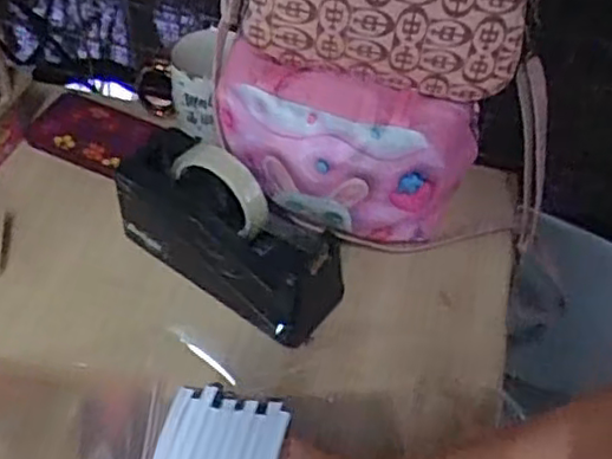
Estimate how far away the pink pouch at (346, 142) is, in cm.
68.5
